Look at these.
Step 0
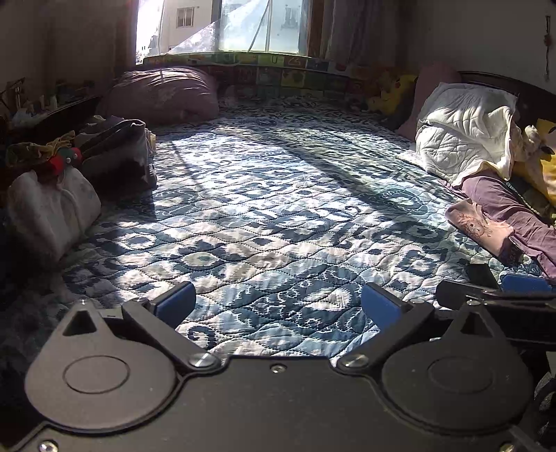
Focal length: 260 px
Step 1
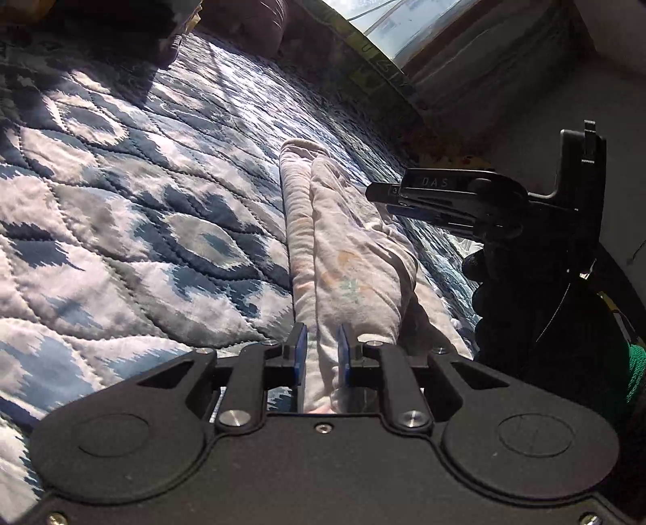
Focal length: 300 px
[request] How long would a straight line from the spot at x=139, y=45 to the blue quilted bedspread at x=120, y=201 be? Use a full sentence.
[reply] As the crow flies, the spot at x=139, y=45 to the blue quilted bedspread at x=120, y=201 is 305 mm.
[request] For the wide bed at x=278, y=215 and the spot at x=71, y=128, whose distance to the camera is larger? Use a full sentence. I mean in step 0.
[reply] Ranking the wide bed at x=278, y=215 and the spot at x=71, y=128 by depth, the farther comes out as the spot at x=71, y=128.
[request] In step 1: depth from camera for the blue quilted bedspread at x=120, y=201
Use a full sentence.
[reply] The distance between the lens and the blue quilted bedspread at x=120, y=201 is 141 mm.
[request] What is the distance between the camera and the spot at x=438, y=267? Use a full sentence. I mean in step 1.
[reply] The spot at x=438, y=267 is at a depth of 602 mm.
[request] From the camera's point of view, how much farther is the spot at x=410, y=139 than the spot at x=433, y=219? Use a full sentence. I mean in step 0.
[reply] The difference in camera distance, the spot at x=410, y=139 minus the spot at x=433, y=219, is 713 mm.
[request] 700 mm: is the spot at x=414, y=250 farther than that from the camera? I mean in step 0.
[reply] no
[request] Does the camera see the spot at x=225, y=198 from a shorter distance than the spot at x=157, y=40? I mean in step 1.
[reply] yes
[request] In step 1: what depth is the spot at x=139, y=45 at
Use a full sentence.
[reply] The distance from the camera to the spot at x=139, y=45 comes out to 262 mm.
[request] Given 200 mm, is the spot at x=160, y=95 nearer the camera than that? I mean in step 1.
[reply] no
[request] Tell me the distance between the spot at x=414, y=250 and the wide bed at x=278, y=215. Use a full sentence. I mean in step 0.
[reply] The distance from the spot at x=414, y=250 to the wide bed at x=278, y=215 is 296 mm.
